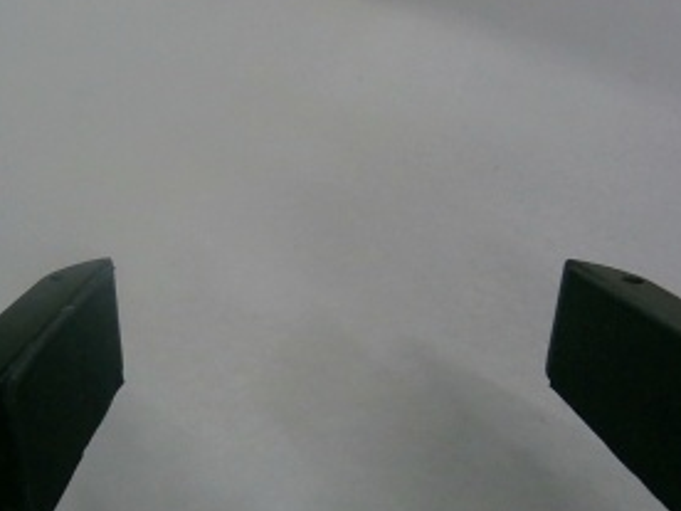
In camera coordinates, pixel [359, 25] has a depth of 19.5 cm.
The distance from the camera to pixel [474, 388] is 13.0 cm.
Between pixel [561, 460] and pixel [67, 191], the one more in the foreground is pixel [561, 460].
